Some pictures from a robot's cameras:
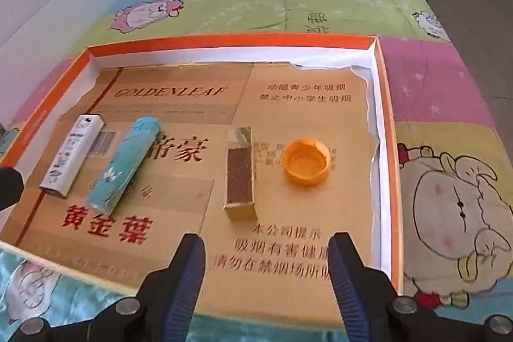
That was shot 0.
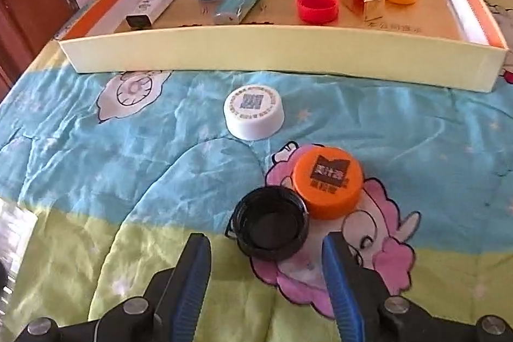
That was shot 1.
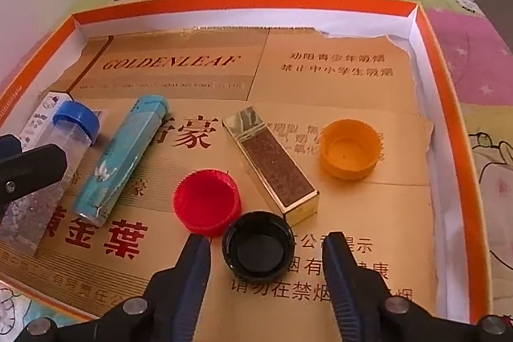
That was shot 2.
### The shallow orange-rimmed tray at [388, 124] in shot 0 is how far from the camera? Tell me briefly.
I'd estimate 20.5 centimetres.

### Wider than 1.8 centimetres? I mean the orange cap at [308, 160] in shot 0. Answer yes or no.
Yes.

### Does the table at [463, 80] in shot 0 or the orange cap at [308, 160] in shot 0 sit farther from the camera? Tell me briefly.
The table sits farther back.

